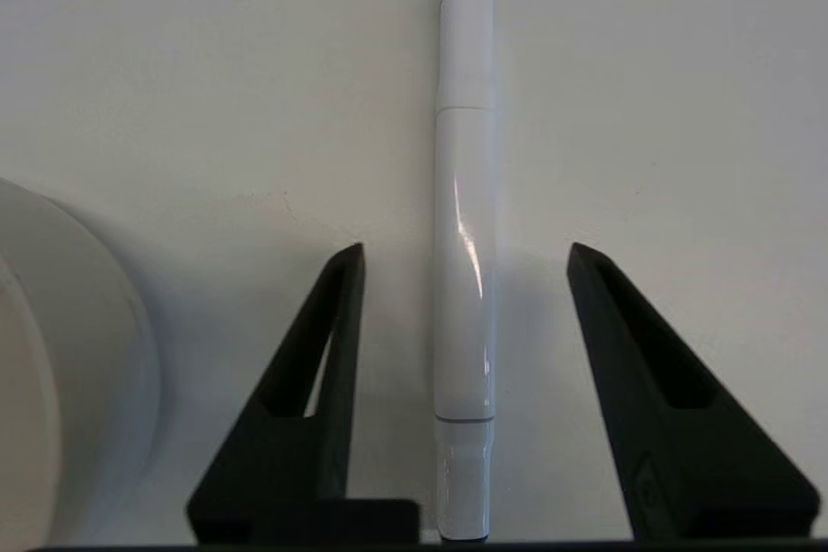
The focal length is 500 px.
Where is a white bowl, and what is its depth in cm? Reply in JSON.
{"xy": [52, 345], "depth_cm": 8.4}
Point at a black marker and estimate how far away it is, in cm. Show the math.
Location: (465, 269)
Edges: (434, 271), (497, 271)
Size in the image = 497 - 434 = 63 px
True size: about 1.8 cm
Depth = focal length * true size / size in the image = 500 * 1.8 / 63 = 14.3 cm
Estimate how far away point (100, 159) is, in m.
0.14
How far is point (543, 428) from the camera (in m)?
0.15
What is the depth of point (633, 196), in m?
0.15
